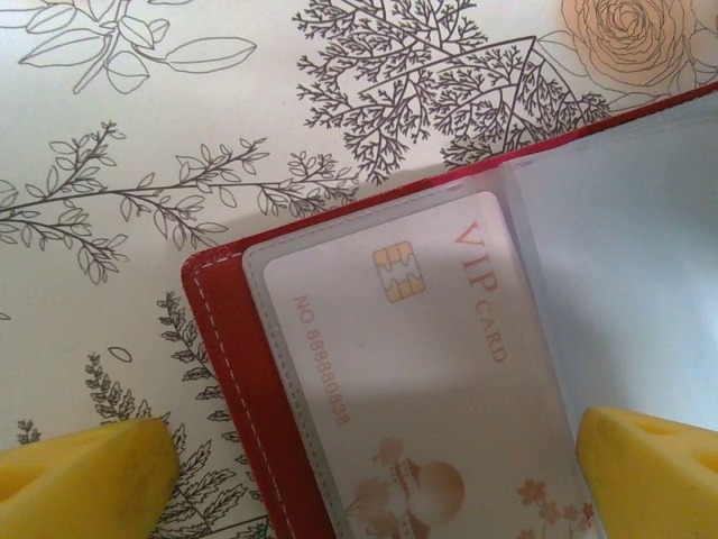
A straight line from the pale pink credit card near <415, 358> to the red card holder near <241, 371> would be 3.6 cm long.
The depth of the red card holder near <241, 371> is 8.9 cm.
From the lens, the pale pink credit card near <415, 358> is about 9.1 cm away.
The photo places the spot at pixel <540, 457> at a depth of 9.3 cm.
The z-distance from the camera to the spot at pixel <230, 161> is 9.9 cm.
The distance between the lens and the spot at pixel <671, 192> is 10.5 cm.
